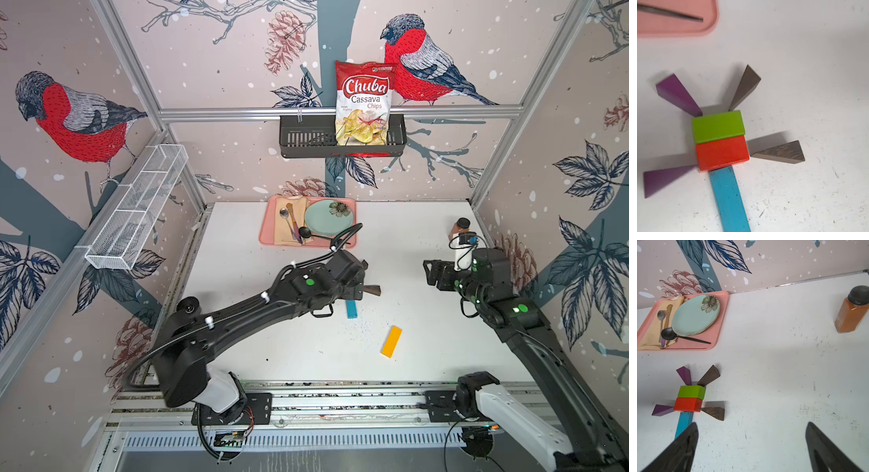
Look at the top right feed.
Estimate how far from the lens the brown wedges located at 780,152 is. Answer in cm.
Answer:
26.2 cm
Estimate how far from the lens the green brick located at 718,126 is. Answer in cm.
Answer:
25.5 cm
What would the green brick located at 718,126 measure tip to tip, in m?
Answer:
0.061 m
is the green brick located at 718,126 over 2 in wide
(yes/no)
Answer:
no
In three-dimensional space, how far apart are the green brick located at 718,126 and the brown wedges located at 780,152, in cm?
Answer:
8.1 cm
